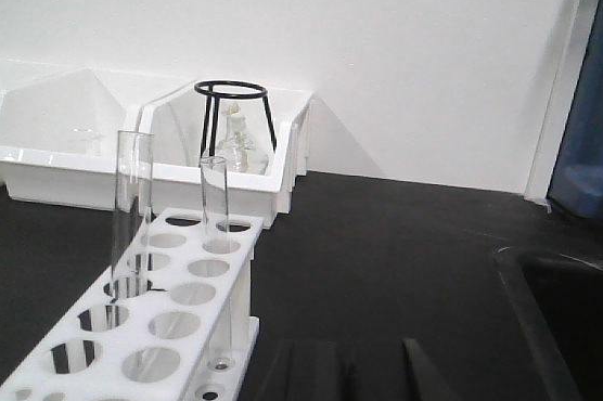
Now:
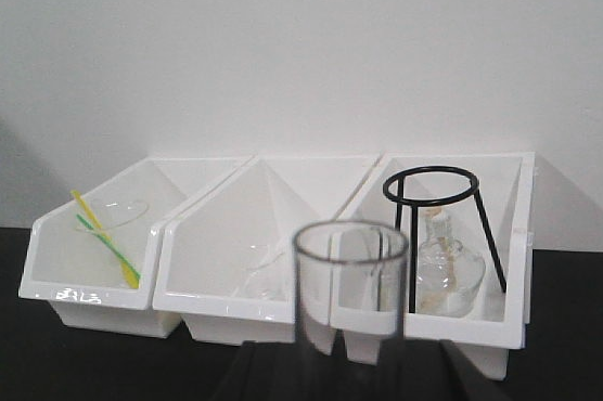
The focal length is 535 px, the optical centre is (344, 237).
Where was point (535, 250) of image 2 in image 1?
[308, 168]
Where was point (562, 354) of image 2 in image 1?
[313, 219]
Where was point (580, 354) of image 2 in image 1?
[325, 219]
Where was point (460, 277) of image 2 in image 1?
[251, 164]
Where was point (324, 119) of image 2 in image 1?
[149, 41]
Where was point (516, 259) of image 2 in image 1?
[284, 133]
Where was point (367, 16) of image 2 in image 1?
out of view
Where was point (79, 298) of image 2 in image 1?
out of view
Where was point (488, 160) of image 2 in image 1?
[279, 93]
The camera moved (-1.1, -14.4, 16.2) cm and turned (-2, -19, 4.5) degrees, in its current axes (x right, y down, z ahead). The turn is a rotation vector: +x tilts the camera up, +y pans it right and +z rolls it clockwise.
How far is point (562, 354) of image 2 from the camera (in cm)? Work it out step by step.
Match in image 1: (313, 219)
Lens distortion: small
With the camera's turn undone = (313, 219) rotated by (2, 19, -4.5) degrees = (492, 194)
Parallax in y = 194 - 354 = -160 px
Pixels from centre = 194 - 237 = -43 px
Depth = (focal length * move down - pixels from centre * move ahead) / parallax = (535 * (-14.4) - (-43) * 16.2) / (-160) = (-7704 - (-696.6)) / (-160) = -7007.4 / (-160) = 43.8 cm
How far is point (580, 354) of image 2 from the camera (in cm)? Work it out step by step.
Match in image 1: (325, 219)
Lens distortion: small
With the camera's turn undone = (325, 219) rotated by (2, 19, -4.5) degrees = (505, 193)
Parallax in y = 193 - 354 = -161 px
Pixels from centre = 193 - 237 = -44 px
Depth = (focal length * move down - pixels from centre * move ahead) / parallax = (535 * (-14.4) - (-44) * 16.2) / (-161) = (-7704 - (-712.8)) / (-161) = -6991.2 / (-161) = 43.4 cm
